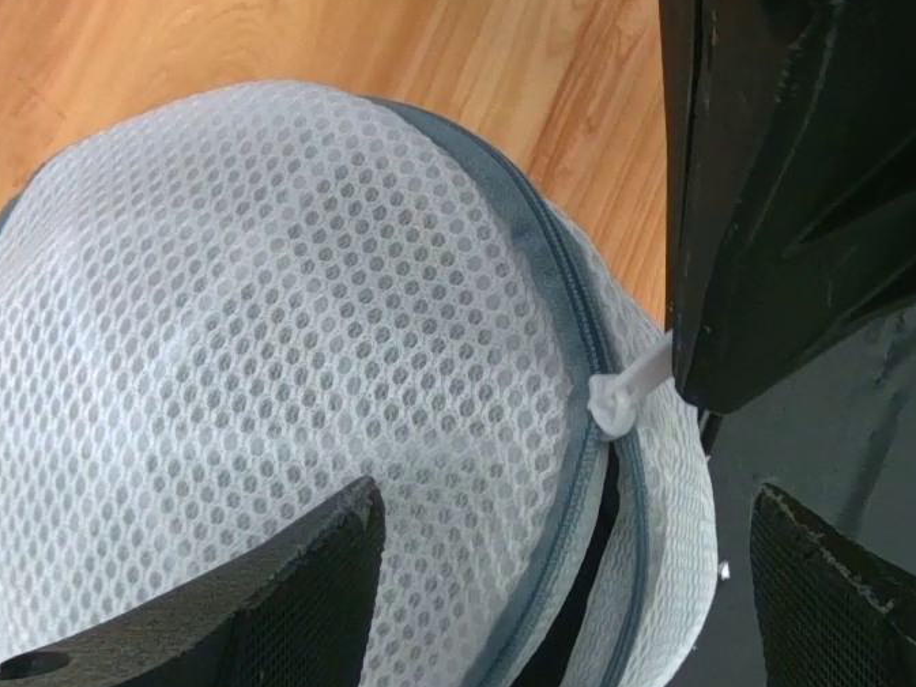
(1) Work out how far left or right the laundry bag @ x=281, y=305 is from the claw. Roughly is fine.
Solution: Left: 5 centimetres.
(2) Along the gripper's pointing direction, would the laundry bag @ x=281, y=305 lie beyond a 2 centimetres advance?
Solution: Yes.
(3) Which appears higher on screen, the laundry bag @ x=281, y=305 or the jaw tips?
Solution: The laundry bag @ x=281, y=305.
